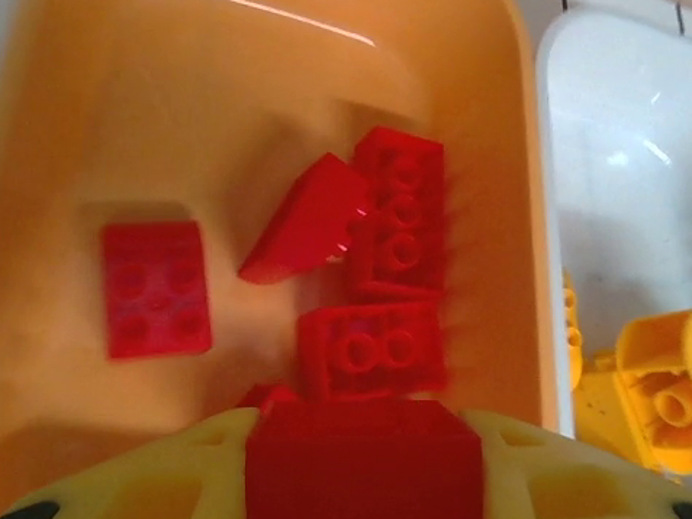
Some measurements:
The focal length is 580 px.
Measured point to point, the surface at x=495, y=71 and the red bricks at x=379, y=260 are 8.5 cm apart.
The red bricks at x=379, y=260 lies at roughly 20.9 cm from the camera.
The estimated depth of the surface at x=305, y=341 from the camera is 20.2 cm.
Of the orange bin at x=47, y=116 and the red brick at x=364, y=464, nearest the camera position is the red brick.
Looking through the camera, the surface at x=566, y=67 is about 25.6 cm away.
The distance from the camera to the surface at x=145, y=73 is 21.5 cm.
